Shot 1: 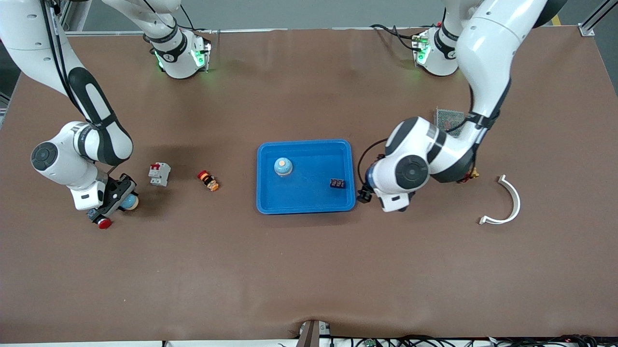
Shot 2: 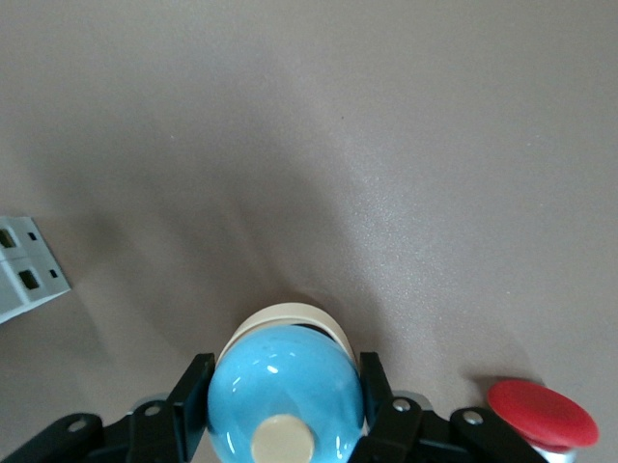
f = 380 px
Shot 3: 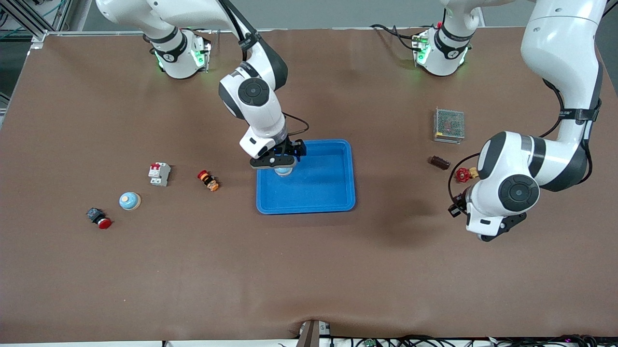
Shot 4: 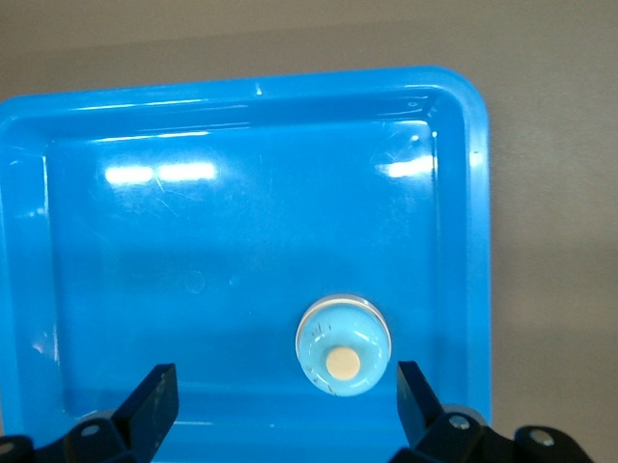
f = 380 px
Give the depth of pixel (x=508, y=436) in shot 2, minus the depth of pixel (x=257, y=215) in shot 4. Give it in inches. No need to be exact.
-6 in.
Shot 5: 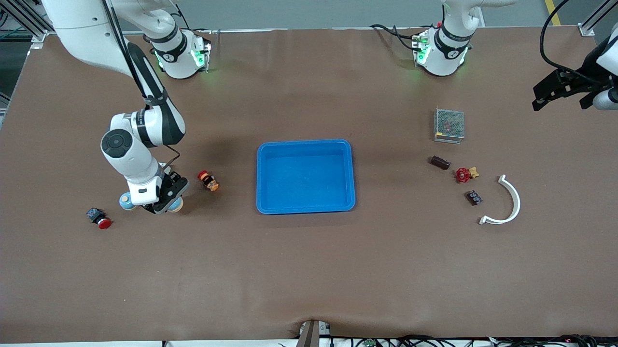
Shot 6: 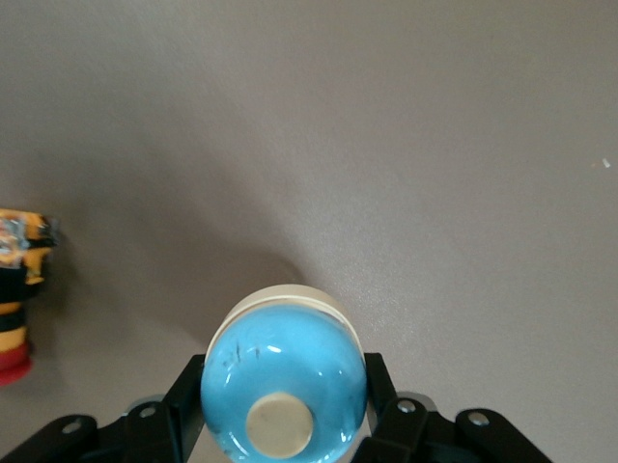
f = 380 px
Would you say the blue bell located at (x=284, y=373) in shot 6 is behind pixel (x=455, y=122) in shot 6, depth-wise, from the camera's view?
No.
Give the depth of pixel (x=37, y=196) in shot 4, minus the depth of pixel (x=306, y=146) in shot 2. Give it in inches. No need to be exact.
4 in.
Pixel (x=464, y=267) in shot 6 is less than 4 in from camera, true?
No.
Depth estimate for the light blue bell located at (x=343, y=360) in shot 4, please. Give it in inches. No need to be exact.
9 in.
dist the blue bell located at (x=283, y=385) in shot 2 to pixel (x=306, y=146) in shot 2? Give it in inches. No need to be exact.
4 in.
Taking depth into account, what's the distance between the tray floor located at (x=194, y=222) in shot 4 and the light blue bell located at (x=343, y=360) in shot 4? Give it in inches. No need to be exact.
5 in.
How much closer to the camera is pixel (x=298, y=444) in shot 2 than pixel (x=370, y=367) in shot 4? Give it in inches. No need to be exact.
4 in.
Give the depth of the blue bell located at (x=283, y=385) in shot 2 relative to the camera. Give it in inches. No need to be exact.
5 in.
